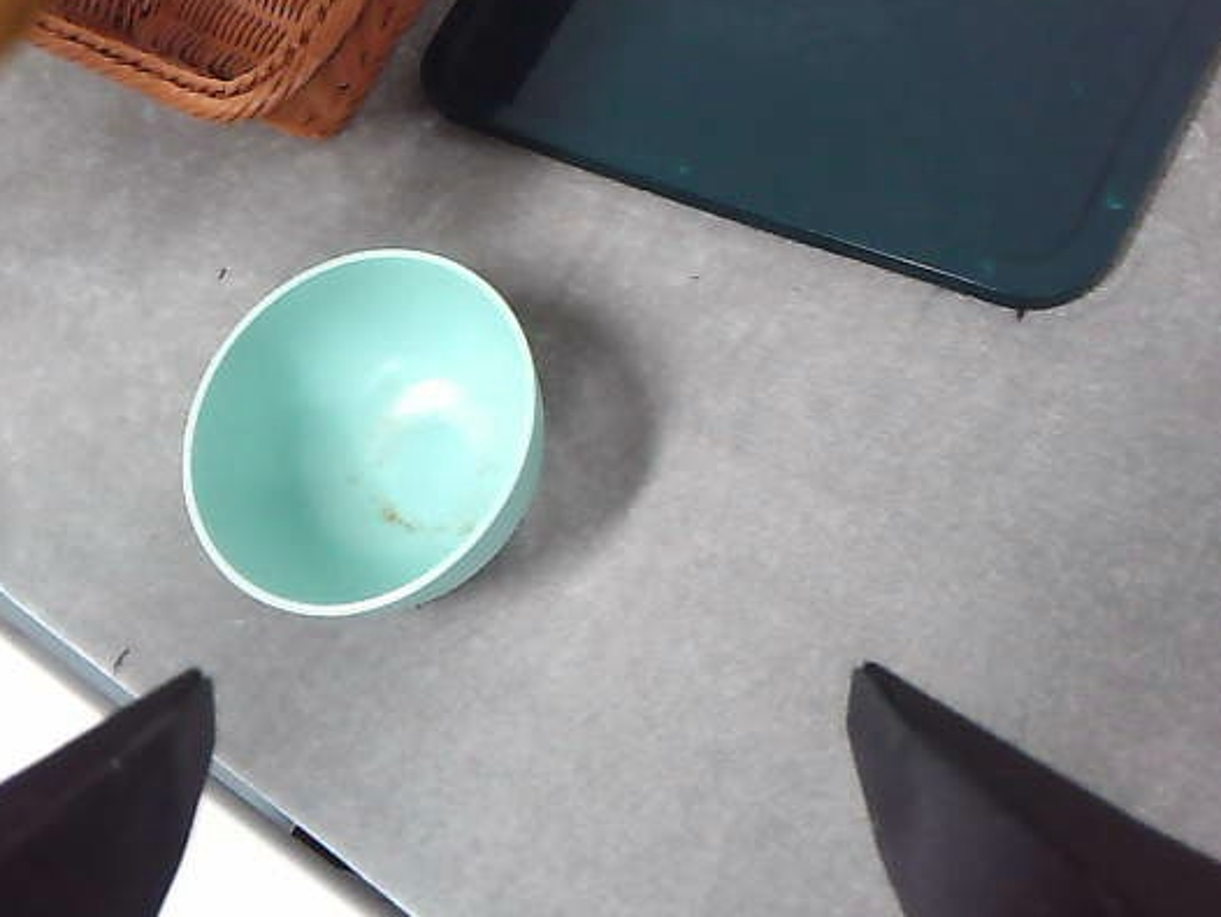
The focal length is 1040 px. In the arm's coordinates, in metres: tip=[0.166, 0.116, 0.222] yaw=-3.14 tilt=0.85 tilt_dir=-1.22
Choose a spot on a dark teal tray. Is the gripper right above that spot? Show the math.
Dark teal tray: pixel (934, 87)
Where the gripper would land: (781, 828)
Gap right in the picture ≈ 0.071 m
Gap up in the picture ≈ 0.235 m
Picture right, in the arm's axes = (cos(yaw), sin(yaw)) = (cos(-3.14), sin(-3.14)) = (-1.000, -0.002)
Picture up, in the arm's axes = (-sin(yaw), cos(yaw)) = (0.002, -1.000)
Move = gap right × picture right + gap up × picture up = 0.071 × (-1.000, -0.002) + 0.235 × (0.002, -1.000) = (-0.071, -0.235) m
Goal = tip + move = (0.166, 0.116) + (-0.071, -0.235) = (0.095, -0.119) m
Length of the move = √((-0.071)² + (-0.235)²) = 0.245 m
Lined up (within 0.02 m)? 0.245 ≥ 0.02, so no
